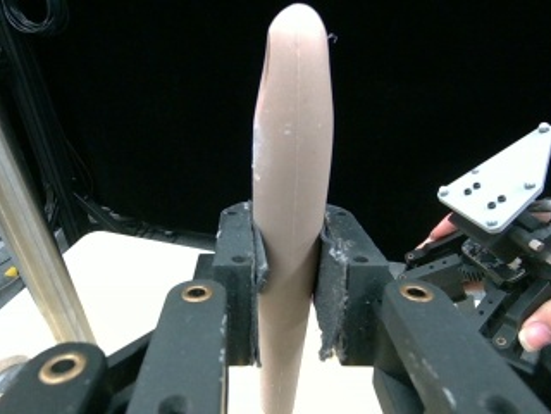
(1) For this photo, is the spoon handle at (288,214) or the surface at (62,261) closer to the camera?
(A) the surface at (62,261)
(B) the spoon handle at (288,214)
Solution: B
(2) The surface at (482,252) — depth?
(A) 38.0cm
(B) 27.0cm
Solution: B
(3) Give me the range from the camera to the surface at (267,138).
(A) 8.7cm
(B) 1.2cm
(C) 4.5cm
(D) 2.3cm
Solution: A
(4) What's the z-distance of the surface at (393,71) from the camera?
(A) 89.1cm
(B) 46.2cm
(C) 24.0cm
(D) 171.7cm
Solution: A
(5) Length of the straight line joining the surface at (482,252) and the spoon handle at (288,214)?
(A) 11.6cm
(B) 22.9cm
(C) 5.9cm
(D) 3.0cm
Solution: B
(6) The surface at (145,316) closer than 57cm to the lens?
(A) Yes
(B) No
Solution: A
